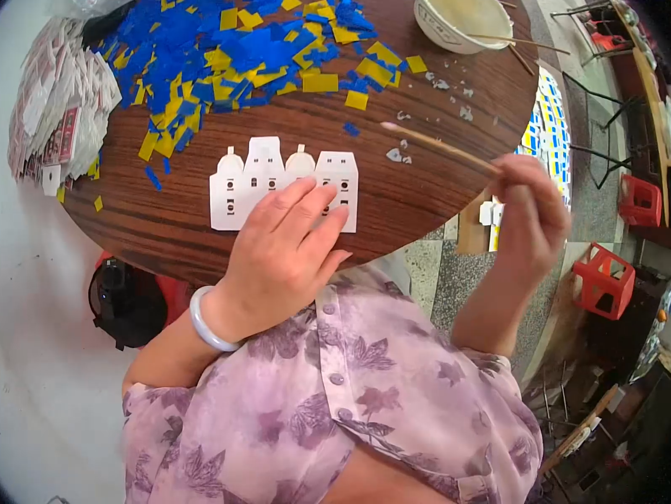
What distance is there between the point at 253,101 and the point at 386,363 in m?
0.295

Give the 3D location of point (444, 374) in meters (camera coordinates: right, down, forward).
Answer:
(0.106, 0.116, 0.212)

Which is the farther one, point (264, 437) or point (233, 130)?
point (233, 130)

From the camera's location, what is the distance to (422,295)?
1091 mm

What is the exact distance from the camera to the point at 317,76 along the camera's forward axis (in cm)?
22.1

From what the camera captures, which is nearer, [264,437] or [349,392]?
[264,437]

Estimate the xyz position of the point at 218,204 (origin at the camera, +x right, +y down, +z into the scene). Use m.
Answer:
(-0.123, -0.050, 0.249)

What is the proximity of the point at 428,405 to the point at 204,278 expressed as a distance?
0.272 metres

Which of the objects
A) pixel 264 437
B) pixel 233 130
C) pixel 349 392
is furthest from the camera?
pixel 233 130

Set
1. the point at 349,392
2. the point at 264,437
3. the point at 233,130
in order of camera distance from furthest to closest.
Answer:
1. the point at 233,130
2. the point at 349,392
3. the point at 264,437

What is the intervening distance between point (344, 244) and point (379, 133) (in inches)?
4.72

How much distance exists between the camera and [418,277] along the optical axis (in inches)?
42.05

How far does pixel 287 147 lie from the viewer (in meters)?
0.240

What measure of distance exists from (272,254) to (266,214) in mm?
37

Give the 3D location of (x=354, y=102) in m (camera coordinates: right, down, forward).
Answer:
(0.022, -0.151, 0.230)

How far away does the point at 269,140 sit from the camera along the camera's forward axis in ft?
0.775

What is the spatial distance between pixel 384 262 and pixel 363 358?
20.3cm

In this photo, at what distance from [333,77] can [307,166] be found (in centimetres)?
10.1

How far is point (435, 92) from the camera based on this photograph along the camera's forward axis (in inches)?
9.05

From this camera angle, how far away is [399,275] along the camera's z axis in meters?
0.441

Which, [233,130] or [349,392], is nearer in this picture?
[349,392]

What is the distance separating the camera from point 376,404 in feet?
0.632

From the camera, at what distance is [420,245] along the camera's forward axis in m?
1.031
